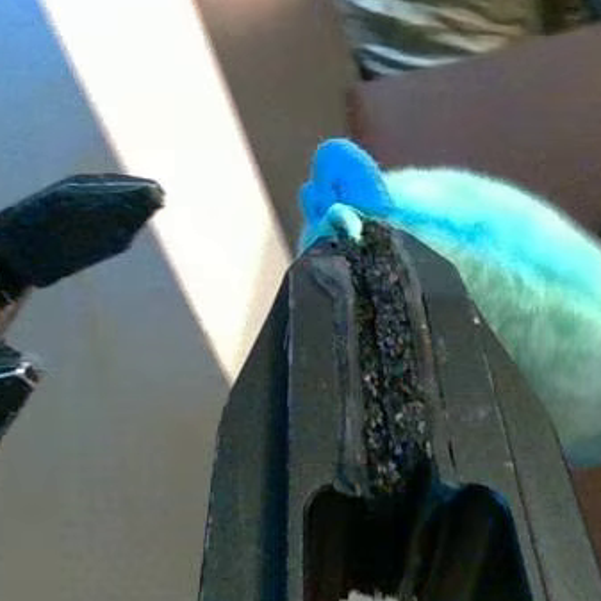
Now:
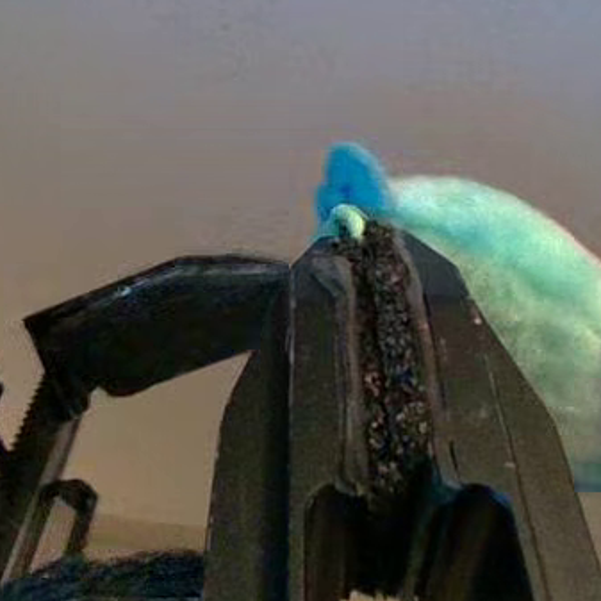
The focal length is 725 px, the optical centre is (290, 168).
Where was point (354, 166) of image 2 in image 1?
moved
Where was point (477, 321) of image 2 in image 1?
on the gripper
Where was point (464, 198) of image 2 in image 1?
moved
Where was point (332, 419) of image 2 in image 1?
on the gripper
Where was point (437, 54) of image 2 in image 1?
out of view
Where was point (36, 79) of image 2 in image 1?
out of view
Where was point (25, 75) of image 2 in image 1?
out of view
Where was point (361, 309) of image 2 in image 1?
on the gripper
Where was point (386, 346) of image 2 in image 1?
on the gripper
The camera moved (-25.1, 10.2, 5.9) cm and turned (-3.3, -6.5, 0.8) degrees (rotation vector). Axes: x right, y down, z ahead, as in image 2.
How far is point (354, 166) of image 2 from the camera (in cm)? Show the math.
Match in image 1: it moved, so can't triangulate
Depth ≈ 12.5 cm
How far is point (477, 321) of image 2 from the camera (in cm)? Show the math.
Match in image 1: it moves with the camera, so can't triangulate
Depth ≈ 8.4 cm
